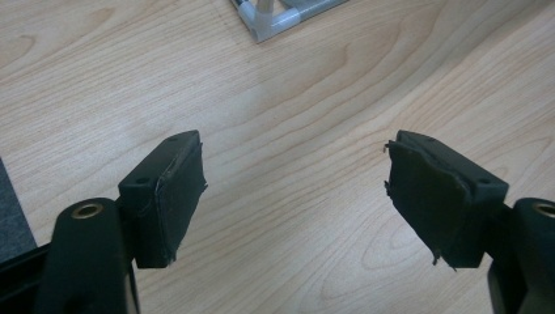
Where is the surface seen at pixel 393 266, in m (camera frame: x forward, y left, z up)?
(0.166, -0.069, -0.065)

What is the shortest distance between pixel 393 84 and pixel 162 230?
18.3cm

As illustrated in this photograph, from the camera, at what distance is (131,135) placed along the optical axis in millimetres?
168

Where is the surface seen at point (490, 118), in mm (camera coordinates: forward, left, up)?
(203, -155, 28)

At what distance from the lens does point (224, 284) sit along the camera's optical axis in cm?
15.2

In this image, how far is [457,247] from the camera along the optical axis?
0.249ft

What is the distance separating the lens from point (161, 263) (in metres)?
0.077

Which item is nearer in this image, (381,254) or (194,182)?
(194,182)

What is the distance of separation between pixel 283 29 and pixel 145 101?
103 mm

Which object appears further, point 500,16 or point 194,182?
point 500,16

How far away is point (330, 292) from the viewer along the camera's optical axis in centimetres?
15.8

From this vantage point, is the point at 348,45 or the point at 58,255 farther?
the point at 348,45

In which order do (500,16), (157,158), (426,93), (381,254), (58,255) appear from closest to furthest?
1. (58,255)
2. (157,158)
3. (381,254)
4. (426,93)
5. (500,16)

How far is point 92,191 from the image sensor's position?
0.514 ft

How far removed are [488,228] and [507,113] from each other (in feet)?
0.604

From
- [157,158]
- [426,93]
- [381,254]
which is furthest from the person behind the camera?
[426,93]

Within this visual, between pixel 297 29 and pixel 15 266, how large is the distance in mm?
196

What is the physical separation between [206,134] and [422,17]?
0.190 m

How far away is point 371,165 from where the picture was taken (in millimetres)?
181

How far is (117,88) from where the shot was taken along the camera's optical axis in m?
0.174

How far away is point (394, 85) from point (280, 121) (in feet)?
0.287

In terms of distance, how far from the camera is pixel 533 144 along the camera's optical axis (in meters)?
0.202

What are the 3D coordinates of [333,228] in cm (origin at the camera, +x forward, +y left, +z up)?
(16.8, -3.4, -4.3)
